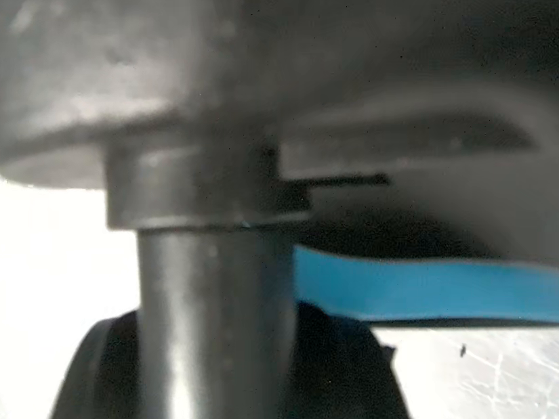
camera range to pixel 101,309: 28.1 cm
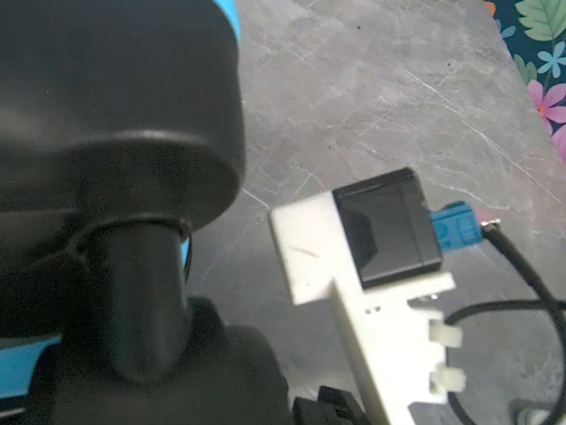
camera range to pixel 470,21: 53.5 cm
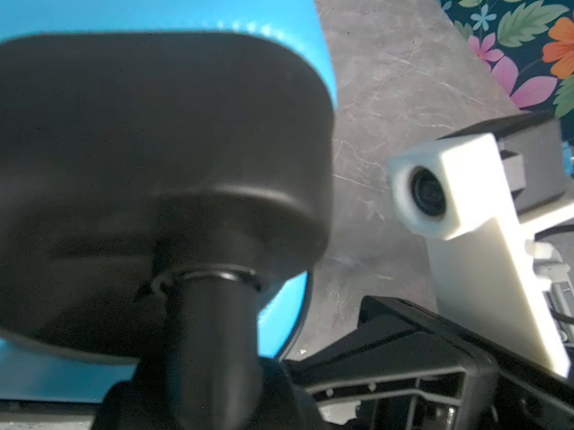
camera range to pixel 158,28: 5.6 cm
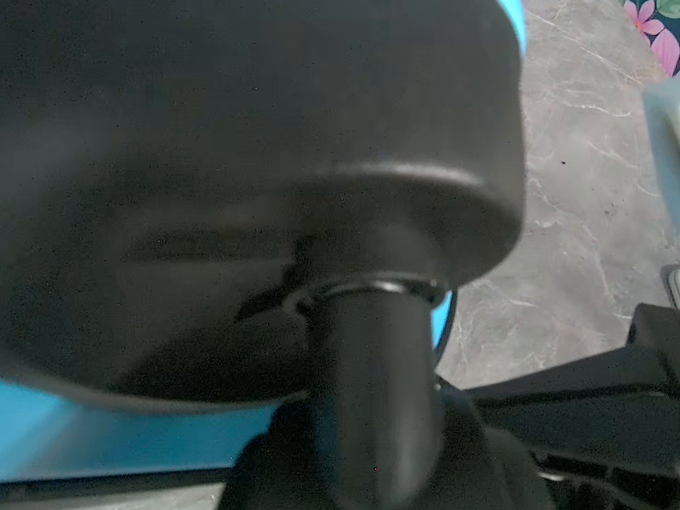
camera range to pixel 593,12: 49.0 cm
